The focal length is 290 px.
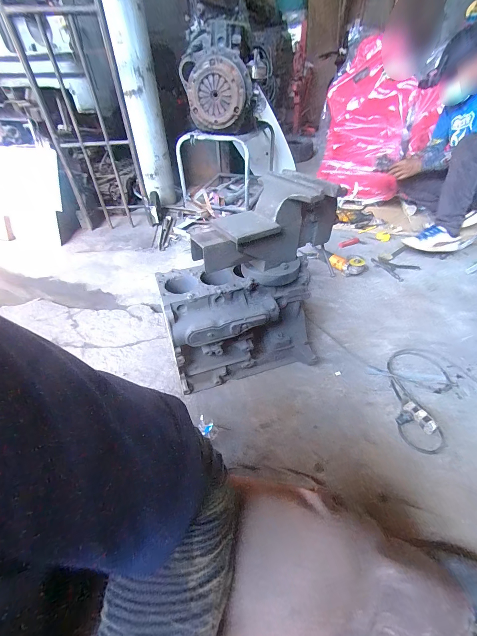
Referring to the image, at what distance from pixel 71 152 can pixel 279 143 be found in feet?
5.13

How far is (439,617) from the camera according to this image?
0.33 metres

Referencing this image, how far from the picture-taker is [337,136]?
7.131 ft

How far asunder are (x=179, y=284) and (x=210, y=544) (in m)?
0.68

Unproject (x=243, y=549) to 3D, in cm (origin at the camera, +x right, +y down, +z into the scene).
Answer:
(0.4, 19.8, 24.9)

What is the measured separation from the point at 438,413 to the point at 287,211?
2.392 ft

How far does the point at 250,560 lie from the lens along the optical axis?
24.4 centimetres

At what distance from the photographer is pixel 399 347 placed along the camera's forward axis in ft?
3.46

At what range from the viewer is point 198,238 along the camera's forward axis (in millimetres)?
680

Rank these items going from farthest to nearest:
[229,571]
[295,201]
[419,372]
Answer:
[419,372], [295,201], [229,571]

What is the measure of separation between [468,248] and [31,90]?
2.74 m

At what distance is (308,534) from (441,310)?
126.1 centimetres

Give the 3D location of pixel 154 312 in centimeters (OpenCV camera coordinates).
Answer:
(-37.3, -2.4, 129.5)

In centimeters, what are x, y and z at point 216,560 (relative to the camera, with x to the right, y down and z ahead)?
(-1.6, 18.3, 21.9)

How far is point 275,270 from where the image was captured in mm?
806

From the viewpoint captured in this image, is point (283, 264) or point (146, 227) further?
point (146, 227)

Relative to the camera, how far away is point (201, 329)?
76.5cm

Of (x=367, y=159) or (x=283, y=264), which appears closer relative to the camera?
(x=283, y=264)

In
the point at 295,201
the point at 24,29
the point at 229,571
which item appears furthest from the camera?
the point at 24,29

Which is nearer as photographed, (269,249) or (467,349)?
(269,249)

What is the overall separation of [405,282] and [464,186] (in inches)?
19.98

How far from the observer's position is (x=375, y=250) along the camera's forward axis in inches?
64.07

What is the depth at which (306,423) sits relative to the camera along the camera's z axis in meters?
0.84
